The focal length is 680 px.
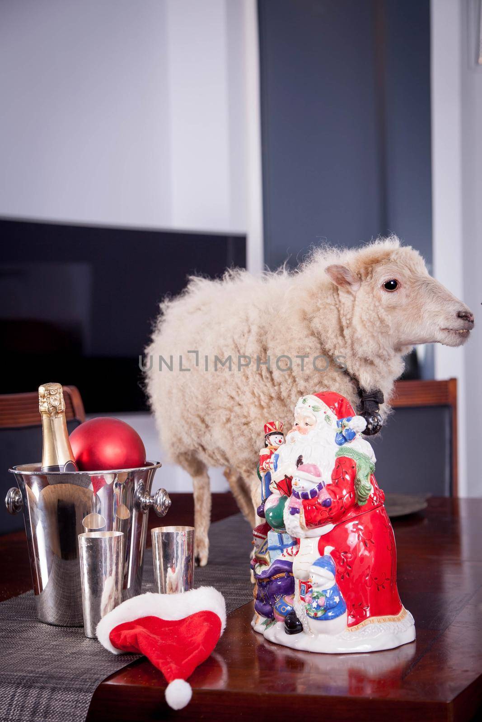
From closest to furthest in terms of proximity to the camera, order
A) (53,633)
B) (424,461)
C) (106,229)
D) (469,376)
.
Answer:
1. (53,633)
2. (424,461)
3. (106,229)
4. (469,376)

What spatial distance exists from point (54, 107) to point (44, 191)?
39 cm

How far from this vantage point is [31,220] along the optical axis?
2.75 m

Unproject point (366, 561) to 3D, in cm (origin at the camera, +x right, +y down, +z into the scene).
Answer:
(12, 20, 66)

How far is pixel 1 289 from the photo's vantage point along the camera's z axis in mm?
2719

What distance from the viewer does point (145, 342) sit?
3070mm

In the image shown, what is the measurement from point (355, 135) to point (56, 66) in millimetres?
1444

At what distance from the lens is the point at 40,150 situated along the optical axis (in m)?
3.02

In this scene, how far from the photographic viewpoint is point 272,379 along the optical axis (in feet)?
3.39

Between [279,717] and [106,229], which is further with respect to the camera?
[106,229]

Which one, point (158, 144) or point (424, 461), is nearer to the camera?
point (424, 461)

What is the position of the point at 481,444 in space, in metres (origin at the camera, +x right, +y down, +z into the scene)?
(1.32, 0.46, 3.74)

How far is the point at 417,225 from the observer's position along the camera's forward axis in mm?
3291

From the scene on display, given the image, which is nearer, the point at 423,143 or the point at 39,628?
the point at 39,628

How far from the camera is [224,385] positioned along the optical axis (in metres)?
1.05

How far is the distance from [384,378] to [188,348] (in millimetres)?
318

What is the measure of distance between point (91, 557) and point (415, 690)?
35 cm

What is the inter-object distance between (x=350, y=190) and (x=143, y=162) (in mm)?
1024

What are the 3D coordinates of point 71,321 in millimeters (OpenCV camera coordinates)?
(-725, -169, 2904)

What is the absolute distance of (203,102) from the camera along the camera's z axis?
332cm

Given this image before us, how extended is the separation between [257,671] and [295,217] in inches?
118

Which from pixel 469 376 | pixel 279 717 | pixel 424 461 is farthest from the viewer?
pixel 469 376

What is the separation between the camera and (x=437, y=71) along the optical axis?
332cm
